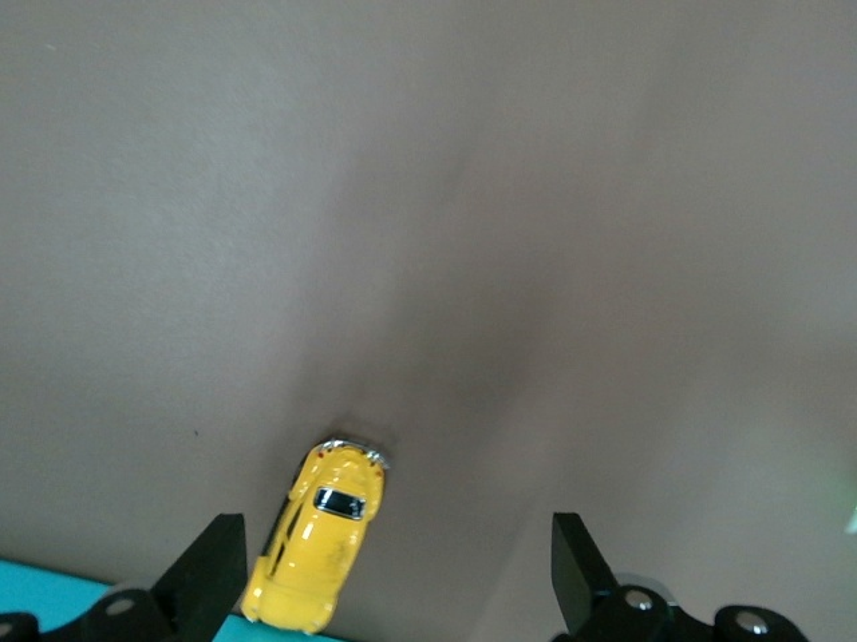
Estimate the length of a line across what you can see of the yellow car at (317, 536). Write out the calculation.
Actual size: about 4.4 cm
Endpoints: (279, 520), (356, 553)
Apparent size = sqrt((356 - 279)^2 + (553 - 520)^2) = 84 px
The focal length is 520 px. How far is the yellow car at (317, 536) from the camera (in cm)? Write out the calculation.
Depth = focal length * actual size / apparent size = 520 * 4.4 / 84 = 27.2 cm
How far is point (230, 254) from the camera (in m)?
0.257
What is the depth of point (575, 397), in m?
0.310
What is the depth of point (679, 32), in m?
0.287
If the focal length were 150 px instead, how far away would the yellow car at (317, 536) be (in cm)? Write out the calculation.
Depth = focal length * actual size / apparent size = 150 * 4.4 / 84 = 7.9 cm
